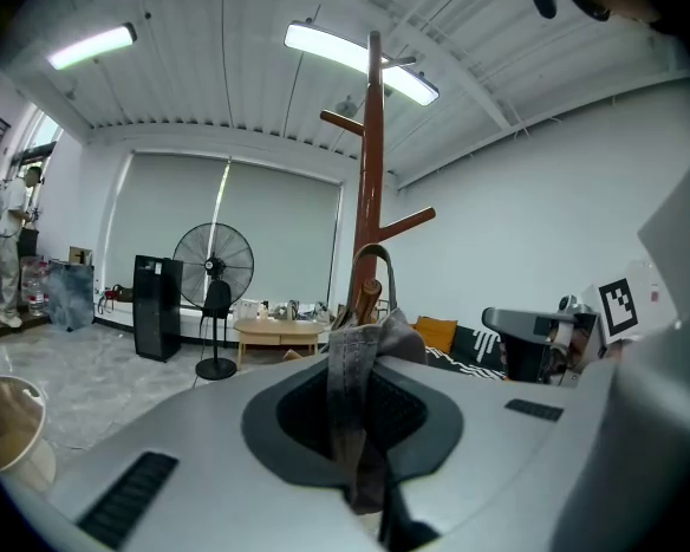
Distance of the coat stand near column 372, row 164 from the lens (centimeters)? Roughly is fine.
Depth: 23 centimeters.
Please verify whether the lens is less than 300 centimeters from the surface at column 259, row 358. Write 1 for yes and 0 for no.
1
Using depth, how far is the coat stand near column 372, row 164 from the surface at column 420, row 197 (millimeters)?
Just about 2836 millimeters.
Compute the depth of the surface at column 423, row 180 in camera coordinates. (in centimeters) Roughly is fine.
I'd say 251 centimeters.
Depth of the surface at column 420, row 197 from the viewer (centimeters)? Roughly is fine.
That's 258 centimeters.
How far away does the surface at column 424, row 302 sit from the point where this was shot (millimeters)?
Looks like 2340 millimeters.
